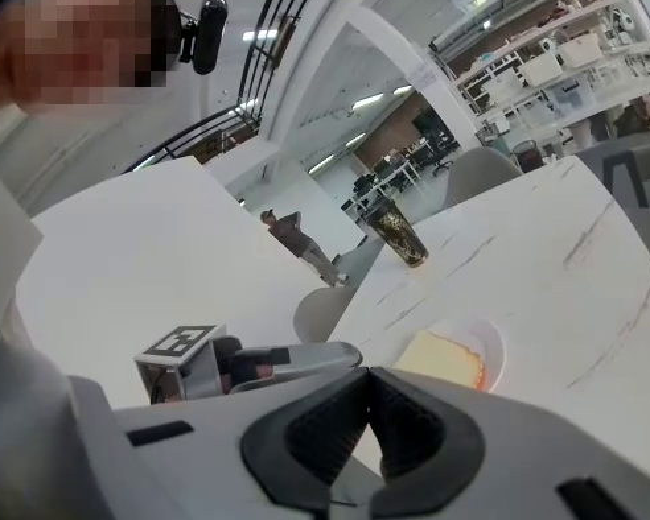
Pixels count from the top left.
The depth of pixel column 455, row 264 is 36.5 centimeters.
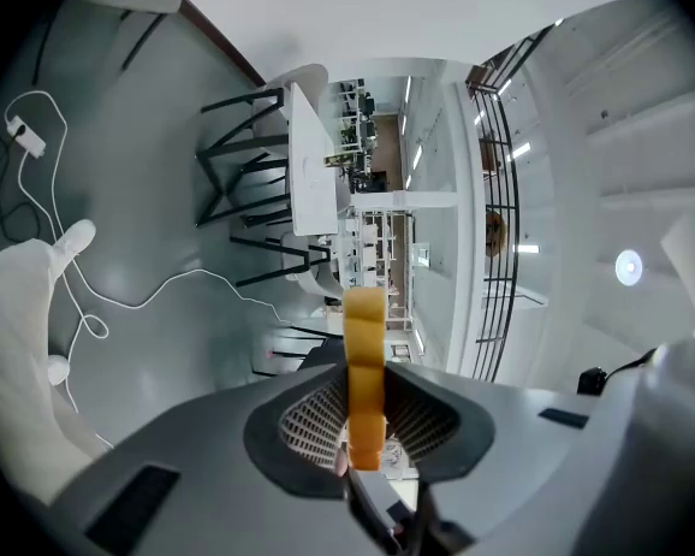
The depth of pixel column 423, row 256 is 290.3 centimeters.
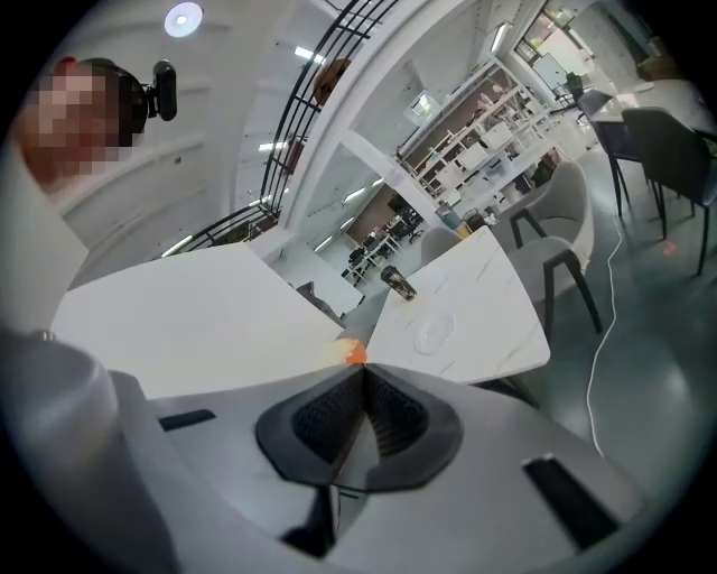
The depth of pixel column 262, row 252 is 313.6 centimeters.
